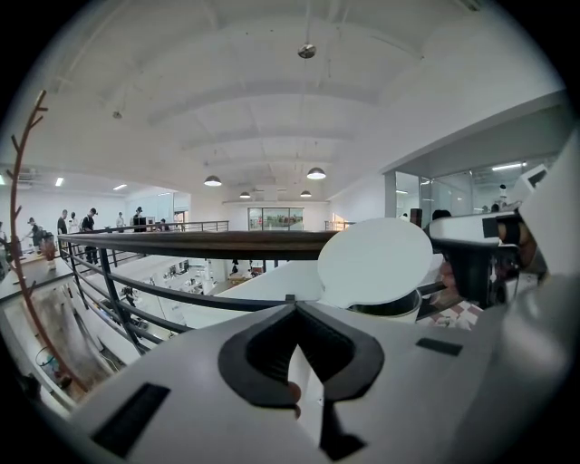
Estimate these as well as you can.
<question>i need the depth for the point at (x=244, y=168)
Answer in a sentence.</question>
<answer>The point at (x=244, y=168) sits about 16.1 feet away.</answer>
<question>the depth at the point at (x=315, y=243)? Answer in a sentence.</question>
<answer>The depth is 1.1 feet.</answer>
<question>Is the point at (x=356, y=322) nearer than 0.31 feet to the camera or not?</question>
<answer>yes</answer>
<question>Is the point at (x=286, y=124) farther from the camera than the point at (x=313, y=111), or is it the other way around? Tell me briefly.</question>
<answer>the point at (x=286, y=124)</answer>
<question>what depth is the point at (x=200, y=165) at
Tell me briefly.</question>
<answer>Estimated at 13.7 feet.</answer>
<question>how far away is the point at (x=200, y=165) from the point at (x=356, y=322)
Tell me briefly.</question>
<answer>Close to 19.5 feet.</answer>
